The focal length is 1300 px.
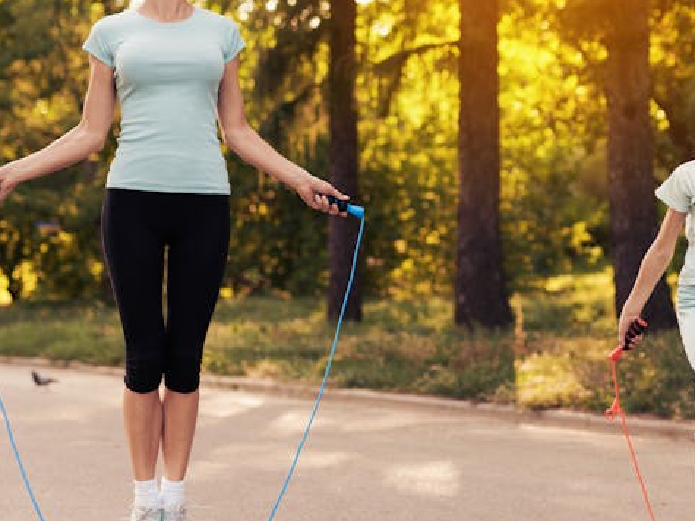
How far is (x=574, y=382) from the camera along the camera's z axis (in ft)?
38.3

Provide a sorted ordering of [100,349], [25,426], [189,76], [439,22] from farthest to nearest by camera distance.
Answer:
[439,22], [100,349], [25,426], [189,76]

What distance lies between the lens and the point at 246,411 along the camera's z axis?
479 inches

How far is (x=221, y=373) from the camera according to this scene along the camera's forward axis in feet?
49.4

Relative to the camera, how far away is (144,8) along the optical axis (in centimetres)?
508

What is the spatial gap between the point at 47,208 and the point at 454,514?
822 inches

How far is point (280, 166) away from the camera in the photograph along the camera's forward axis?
507cm

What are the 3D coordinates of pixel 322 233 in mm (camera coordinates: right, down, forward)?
(-548, -609, 29304)

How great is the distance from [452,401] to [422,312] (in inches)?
434

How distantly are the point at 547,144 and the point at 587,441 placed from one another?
20.0 metres

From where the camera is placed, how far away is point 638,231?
49.2 ft

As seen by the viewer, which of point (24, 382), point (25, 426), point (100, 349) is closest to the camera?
point (25, 426)

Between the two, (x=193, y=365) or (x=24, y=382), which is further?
(x=24, y=382)

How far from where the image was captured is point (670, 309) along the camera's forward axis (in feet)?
50.0

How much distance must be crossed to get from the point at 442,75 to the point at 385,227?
10.2 meters

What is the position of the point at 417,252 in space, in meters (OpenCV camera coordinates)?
(1.54, -0.18, 28.57)

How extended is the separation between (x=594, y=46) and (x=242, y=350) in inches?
274

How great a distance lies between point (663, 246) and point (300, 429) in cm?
593

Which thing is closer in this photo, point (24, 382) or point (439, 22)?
point (24, 382)

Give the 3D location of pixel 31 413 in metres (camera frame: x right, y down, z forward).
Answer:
(-2.86, 1.38, 12.23)

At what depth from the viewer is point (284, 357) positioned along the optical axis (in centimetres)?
1596

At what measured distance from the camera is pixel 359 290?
888 inches

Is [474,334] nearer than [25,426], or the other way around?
[25,426]
